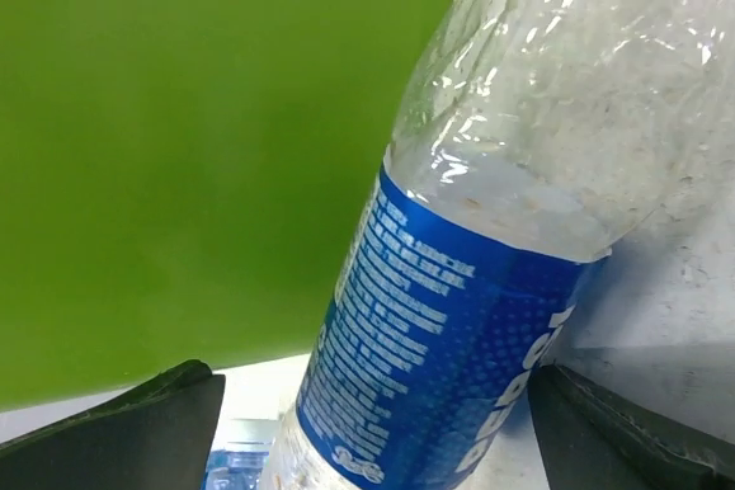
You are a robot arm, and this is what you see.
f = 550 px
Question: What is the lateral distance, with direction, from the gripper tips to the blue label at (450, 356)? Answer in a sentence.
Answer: The left/right gap between the gripper fingers and the blue label at (450, 356) measures 1.6 centimeters to the right.

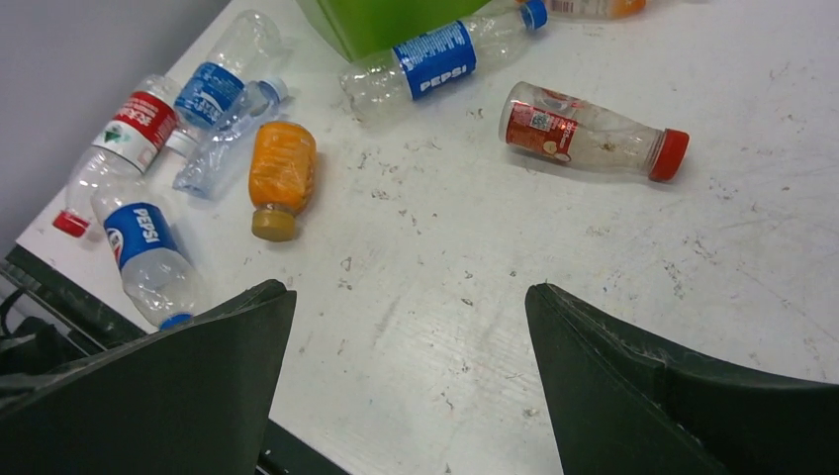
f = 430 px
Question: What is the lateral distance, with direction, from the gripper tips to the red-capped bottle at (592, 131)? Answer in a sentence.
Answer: The left/right gap between the gripper fingers and the red-capped bottle at (592, 131) measures 14.7 centimeters to the right.

